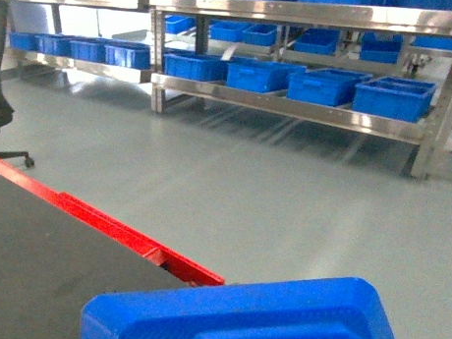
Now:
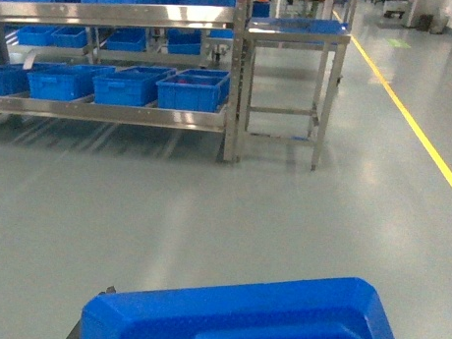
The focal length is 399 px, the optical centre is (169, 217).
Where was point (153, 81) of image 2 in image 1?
[352, 83]
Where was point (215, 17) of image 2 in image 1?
[444, 22]
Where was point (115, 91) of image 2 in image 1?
[309, 89]
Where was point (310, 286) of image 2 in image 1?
on the gripper
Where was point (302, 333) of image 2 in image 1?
on the gripper
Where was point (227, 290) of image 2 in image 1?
on the gripper
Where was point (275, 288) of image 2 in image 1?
on the gripper
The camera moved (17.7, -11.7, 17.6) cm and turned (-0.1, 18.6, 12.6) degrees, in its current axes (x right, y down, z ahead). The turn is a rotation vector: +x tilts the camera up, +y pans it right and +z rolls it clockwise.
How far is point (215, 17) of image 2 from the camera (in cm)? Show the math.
In image 1: (444, 22)
Lens distortion: small
Corrected for the turn = (444, 22) rotated by (0.1, -18.6, -12.6) degrees = (244, 11)
Disparity in x = 244 - 215 = 29 px
Pixels from centre = 244 - 169 = 75 px
Depth = (focal length * move right - pixels from centre * move ahead) / disparity = (399 * 17.7 - 75 * 17.6) / 29 = (7062.3 - 1320) / 29 = 5742.3 / 29 = 198.0 cm
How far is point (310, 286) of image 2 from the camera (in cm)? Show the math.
In image 1: it moves with the camera, so can't triangulate
Depth by eye ≈ 6.8 cm
